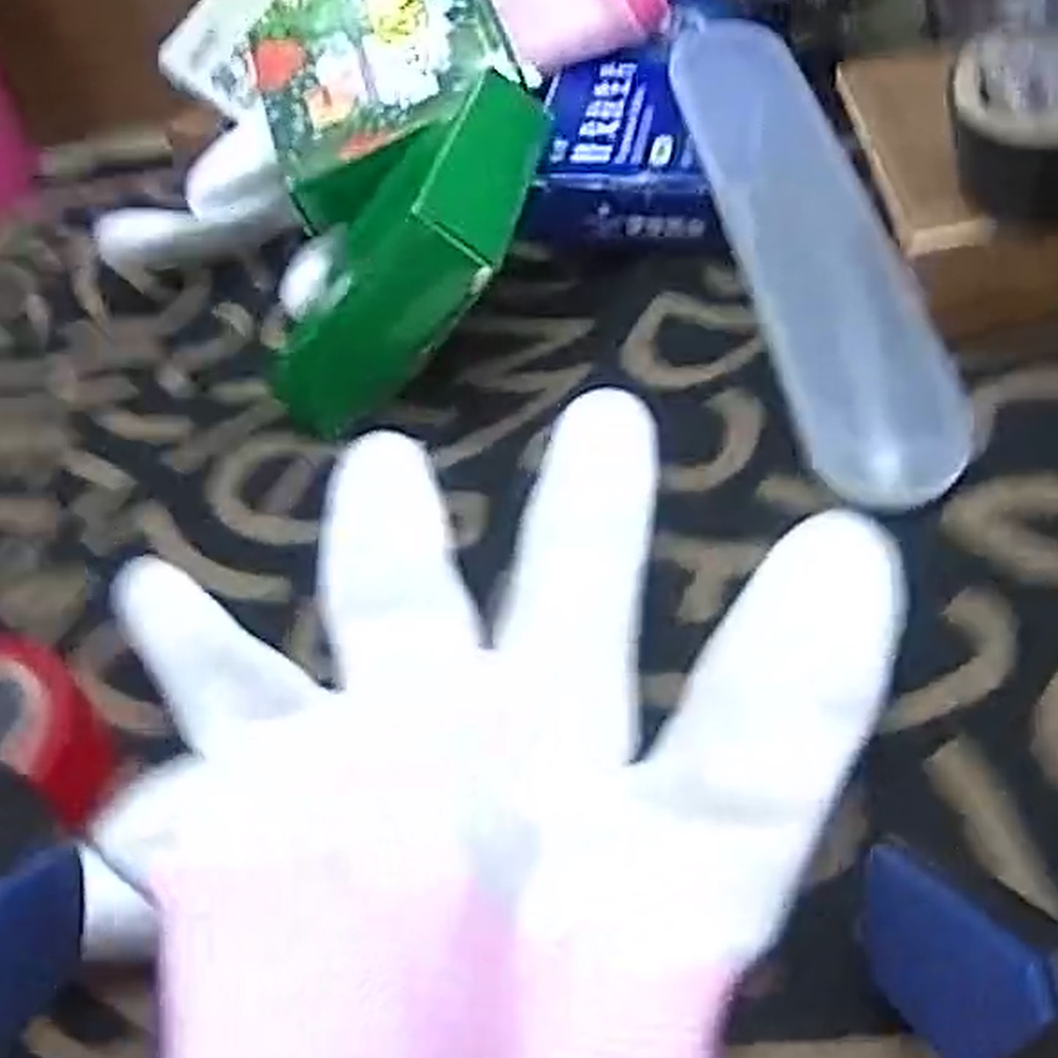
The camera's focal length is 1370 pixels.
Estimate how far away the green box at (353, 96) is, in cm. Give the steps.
Real span: about 6.1 cm
Edges: (272, 135), (501, 27)
Span in pixels = sqrt((501 - 272)^2 + (135 - 27)^2) = 253 px
Distance from the camera = focal length * real span / span in pixels = 1370 * 6.1 / 253 = 33.0 cm
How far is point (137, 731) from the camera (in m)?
0.236
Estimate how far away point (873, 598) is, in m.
0.195
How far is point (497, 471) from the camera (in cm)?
25.8
